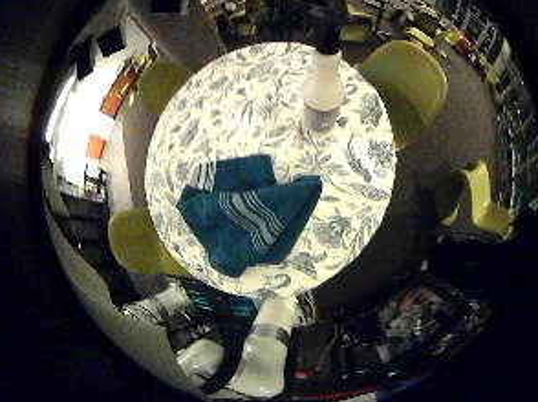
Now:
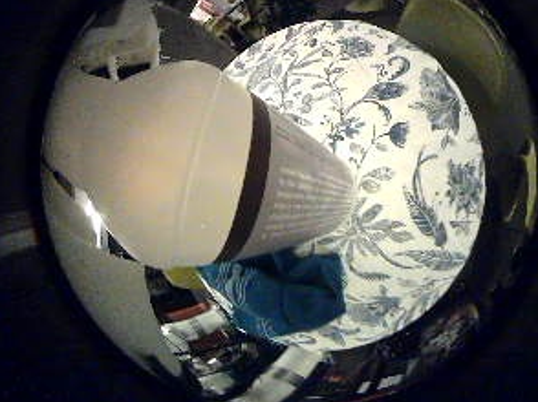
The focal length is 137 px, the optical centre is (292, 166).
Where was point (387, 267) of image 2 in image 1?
[336, 192]
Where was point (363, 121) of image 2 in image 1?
hidden
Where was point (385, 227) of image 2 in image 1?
[333, 167]
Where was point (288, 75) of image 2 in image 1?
[282, 77]
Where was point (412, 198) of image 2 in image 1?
[348, 153]
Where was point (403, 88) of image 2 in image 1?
[349, 101]
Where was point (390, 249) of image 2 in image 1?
[337, 180]
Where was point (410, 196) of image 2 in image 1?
[347, 152]
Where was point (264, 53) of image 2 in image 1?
[265, 56]
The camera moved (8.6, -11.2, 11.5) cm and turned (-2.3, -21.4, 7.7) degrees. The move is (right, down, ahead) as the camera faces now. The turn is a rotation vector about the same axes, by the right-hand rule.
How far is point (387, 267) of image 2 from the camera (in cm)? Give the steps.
Same point in image 1: (336, 192)
Lens distortion: too large to triangulate
Depth by eye ≈ 13.6 cm
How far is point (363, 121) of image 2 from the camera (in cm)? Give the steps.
Same point in image 1: hidden, so can't triangulate
Depth by eye ≈ 18.4 cm
